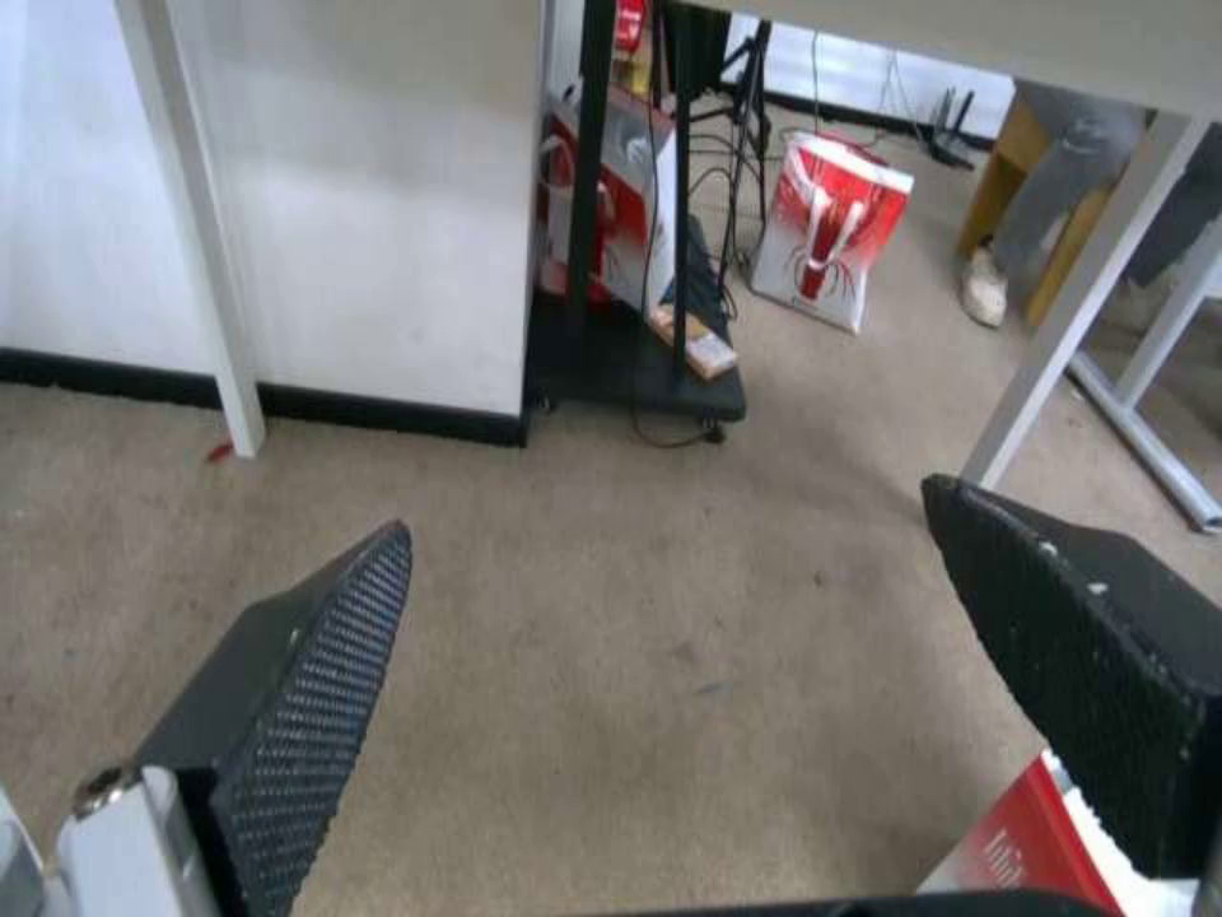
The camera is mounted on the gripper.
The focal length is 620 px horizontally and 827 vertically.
The width of the bag at pixel (838, 199) is 0.3 m.
The range from the camera to the bag at pixel (838, 199) is 1.4 m.
